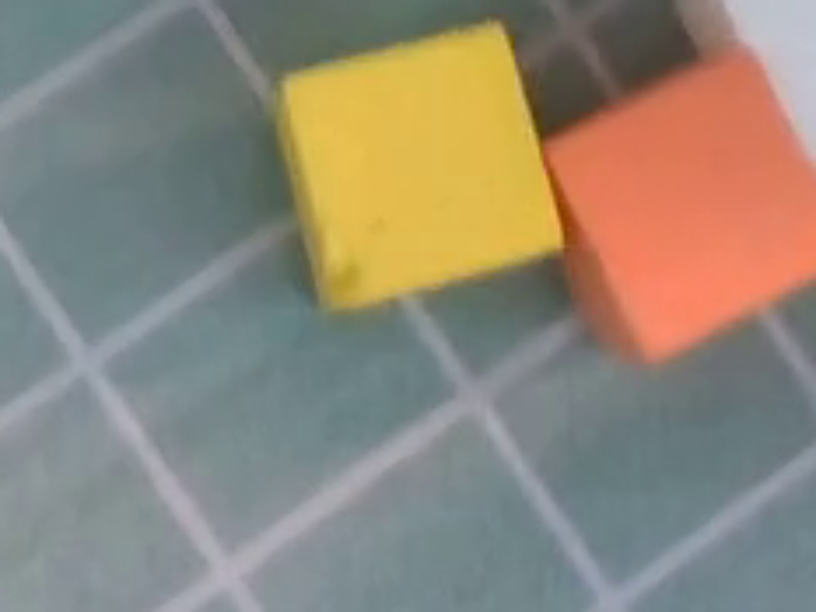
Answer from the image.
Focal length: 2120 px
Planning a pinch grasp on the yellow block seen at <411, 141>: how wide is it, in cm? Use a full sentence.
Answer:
The true width of the yellow block seen at <411, 141> is 3.7 cm.
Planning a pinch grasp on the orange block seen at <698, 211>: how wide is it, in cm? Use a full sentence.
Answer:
The true width of the orange block seen at <698, 211> is 4.1 cm.
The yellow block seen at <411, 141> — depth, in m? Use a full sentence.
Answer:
The yellow block seen at <411, 141> is at a depth of 0.315 m.
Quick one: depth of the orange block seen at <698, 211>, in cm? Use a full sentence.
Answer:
Seen from the camera, the orange block seen at <698, 211> lies at a depth of 31.7 cm.
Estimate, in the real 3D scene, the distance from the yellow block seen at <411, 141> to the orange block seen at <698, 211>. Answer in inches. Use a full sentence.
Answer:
The estimated distance from the orange block seen at <698, 211> to the yellow block seen at <411, 141> is 1.7 in.
